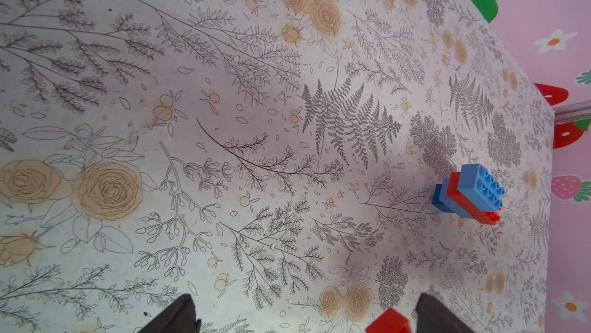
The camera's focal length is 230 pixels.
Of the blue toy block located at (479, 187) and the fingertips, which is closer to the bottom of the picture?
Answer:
the fingertips
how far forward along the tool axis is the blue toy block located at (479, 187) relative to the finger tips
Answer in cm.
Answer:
about 17 cm
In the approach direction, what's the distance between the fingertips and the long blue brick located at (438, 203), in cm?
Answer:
about 22 cm
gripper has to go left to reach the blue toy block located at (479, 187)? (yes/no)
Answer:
no
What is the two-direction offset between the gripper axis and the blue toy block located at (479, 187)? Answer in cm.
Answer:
right 20 cm / down 5 cm
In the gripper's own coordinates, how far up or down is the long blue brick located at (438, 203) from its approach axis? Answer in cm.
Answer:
down 11 cm
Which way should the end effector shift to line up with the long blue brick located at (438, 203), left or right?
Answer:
right
